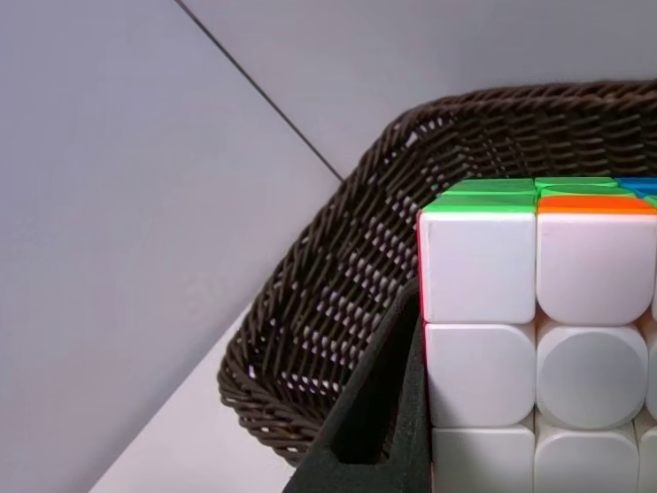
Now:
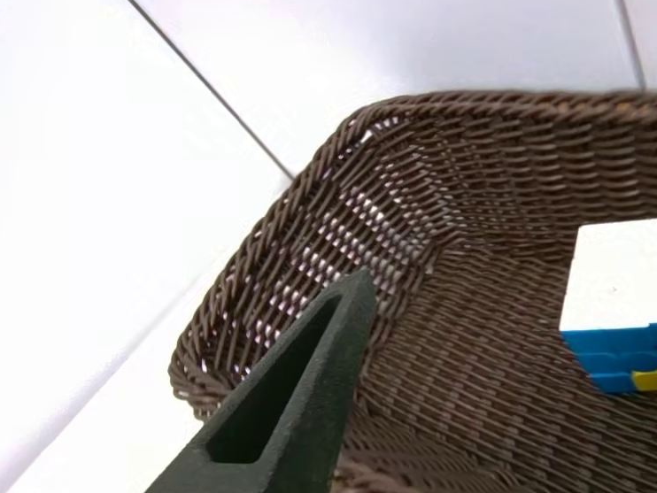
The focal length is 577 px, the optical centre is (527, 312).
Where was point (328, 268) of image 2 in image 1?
[374, 273]
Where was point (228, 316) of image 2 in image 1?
[276, 322]
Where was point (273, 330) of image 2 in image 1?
[320, 336]
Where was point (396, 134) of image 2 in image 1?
[440, 135]
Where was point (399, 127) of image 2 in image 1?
[444, 128]
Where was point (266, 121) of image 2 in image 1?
[319, 131]
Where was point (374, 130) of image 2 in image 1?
[419, 133]
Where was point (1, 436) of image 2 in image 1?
[80, 438]
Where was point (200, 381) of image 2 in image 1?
[246, 388]
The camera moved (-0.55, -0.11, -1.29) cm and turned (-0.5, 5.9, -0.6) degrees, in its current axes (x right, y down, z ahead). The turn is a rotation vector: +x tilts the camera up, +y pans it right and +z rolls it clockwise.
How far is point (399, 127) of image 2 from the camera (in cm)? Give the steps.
Match in image 1: (444, 128)
Lens distortion: small
Corrected for the turn = (444, 128) rotated by (0.5, -5.9, 0.6) degrees = (384, 117)
Shift in x = 384 - 399 = -15 px
Pixels from centre = 384 - 527 = -143 px
Depth = (focal length * move right - pixels from centre * move ahead) / shift = (577 * (-0.55) - (-143) * (-1.29)) / (-15) = (-317.35 - 184.47) / (-15) = -501.82 / (-15) = 33.5 cm
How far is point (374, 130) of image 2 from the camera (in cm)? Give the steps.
Match in image 1: (419, 133)
Lens distortion: small
Corrected for the turn = (419, 133) rotated by (0.5, -5.9, 0.6) degrees = (358, 121)
Shift in x = 358 - 374 = -16 px
Pixels from centre = 358 - 527 = -169 px
Depth = (focal length * move right - pixels from centre * move ahead) / shift = (577 * (-0.55) - (-169) * (-1.29)) / (-16) = (-317.35 - 218.01) / (-16) = -535.36 / (-16) = 33.5 cm
